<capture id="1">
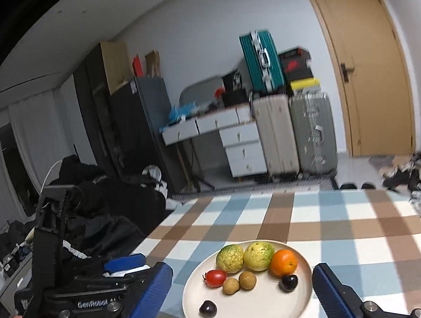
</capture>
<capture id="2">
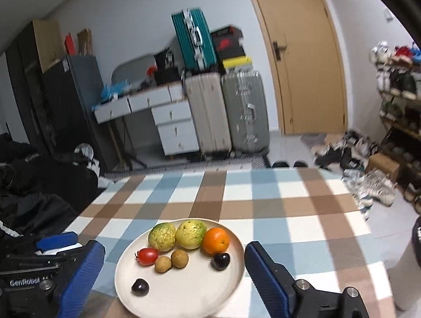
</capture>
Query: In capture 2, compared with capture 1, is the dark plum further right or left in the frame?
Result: left
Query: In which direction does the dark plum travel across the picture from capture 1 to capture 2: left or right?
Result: left
